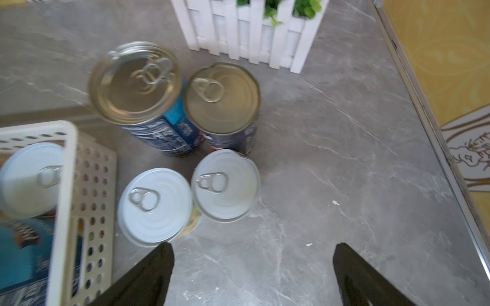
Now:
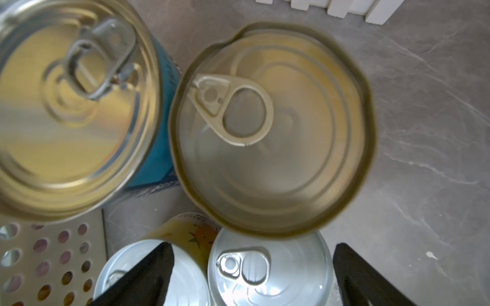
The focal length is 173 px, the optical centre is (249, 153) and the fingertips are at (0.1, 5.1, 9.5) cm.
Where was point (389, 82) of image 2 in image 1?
[304, 102]
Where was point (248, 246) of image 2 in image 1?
[215, 172]
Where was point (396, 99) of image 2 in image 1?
[309, 112]
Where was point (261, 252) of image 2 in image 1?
[222, 174]
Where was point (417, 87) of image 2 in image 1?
[320, 105]
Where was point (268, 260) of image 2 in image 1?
[226, 179]
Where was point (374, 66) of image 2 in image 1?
[295, 94]
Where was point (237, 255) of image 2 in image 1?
[208, 177]
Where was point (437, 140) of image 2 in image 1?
[333, 134]
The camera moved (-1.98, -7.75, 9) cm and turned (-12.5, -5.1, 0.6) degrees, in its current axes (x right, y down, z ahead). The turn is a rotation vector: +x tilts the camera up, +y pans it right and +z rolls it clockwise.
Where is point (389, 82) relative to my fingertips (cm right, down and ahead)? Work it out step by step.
Match in image 1: (304, 102)
Lens distortion: small
Without the rotation = (304, 102) rotated by (12.5, 5.1, -0.6) degrees = (327, 54)
Parallax in x = 327 − 389 = -62 px
Pixels from centre = 327 − 249 = 78 px
Depth = (focal length × move right − pixels from centre × move ahead) / parallax = (173 × (-1.98) − 78 × 9) / (-62) = (-342.54 − 702) / (-62) = -1044.54 / (-62) = 16.8 cm
Right of the camera ≈ 13.6 cm
Down from the camera ≈ -6.5 cm
Offset = (right, down, depth) − fingertips = (13.6, -6.5, 16.8) − (0.1, 5.1, 9.5) = (13.5, -11.6, 7.3) cm
Between the fingers? no
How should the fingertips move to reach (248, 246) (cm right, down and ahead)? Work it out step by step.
Match in image 1: (215, 172)
Lens distortion: small
Without the rotation = (215, 172) rotated by (12.5, 5.1, -0.6) degrees = (231, 134)
Parallax in y = 134 − 246 = -112 px
Pixels from centre = 134 − 153 = -19 px
Depth = (focal length × move down − pixels from centre × move ahead) / parallax = (173 × (-7.75) − (-19) × 9) / (-112) = (-1340.75 − (-171)) / (-112) = -1169.75 / (-112) = 10.4 cm
Right of the camera ≈ 0.0 cm
Down from the camera ≈ 5.2 cm
Offset = (right, down, depth) − fingertips = (0.0, 5.2, 10.4) − (0.1, 5.1, 9.5) = (-0.1, 0.1, 0.9) cm
Between the fingers? maybe
